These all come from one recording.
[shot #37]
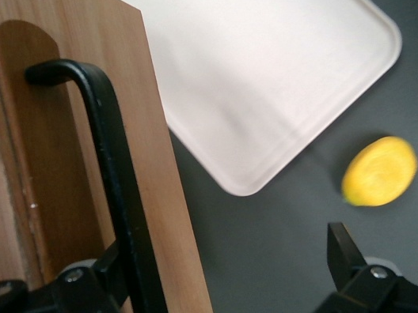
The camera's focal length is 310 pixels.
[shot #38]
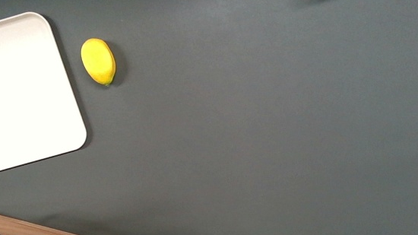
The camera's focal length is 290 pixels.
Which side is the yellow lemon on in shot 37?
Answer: right
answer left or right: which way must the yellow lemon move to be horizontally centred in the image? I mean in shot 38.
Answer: right
